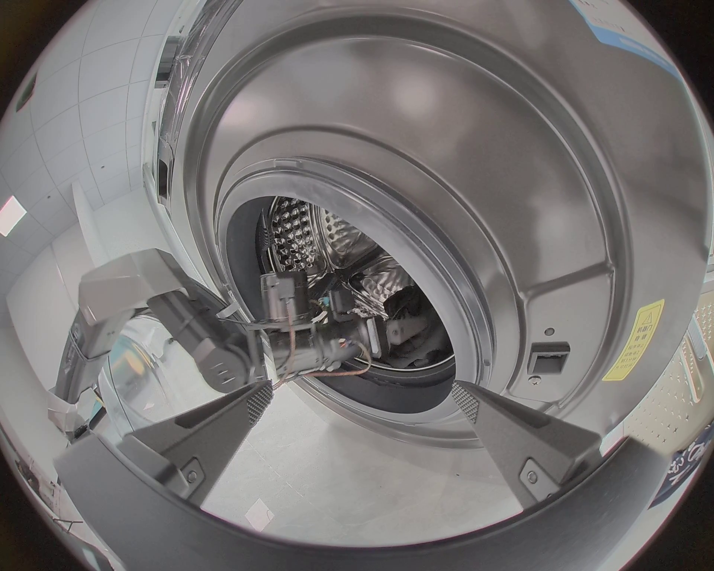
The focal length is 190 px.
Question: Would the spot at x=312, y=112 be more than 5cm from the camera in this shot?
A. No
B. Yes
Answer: B

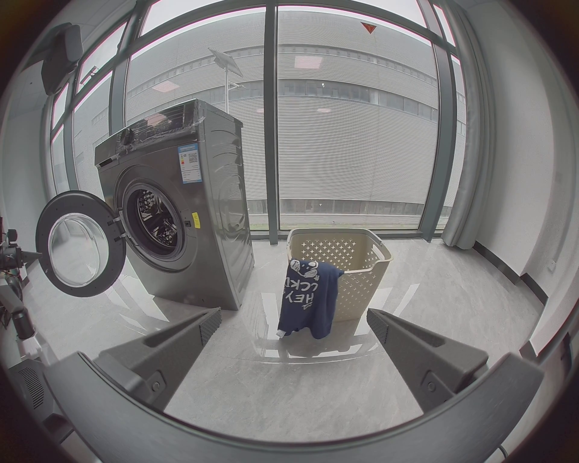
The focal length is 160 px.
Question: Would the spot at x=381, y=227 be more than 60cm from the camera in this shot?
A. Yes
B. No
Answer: A

